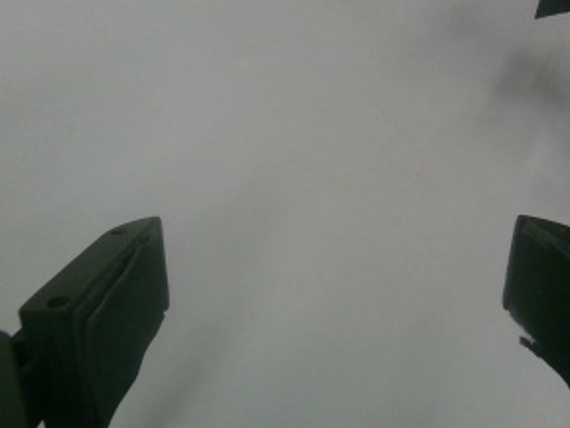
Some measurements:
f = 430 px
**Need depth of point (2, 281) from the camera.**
The image puts point (2, 281) at a depth of 0.15 m.

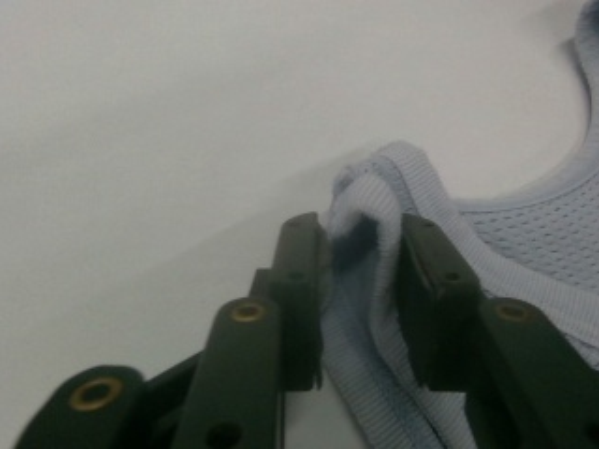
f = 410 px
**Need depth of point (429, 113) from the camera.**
The image puts point (429, 113) at a depth of 0.15 m.

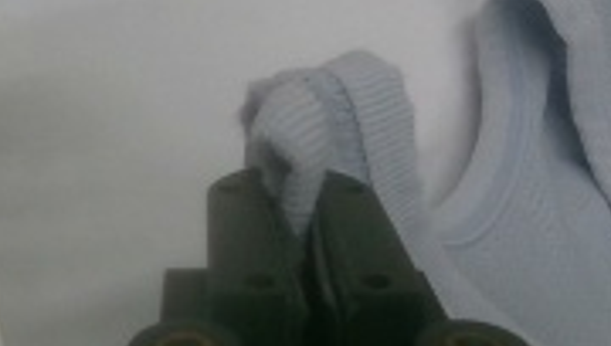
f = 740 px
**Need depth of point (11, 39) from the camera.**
The image puts point (11, 39) at a depth of 0.19 m.

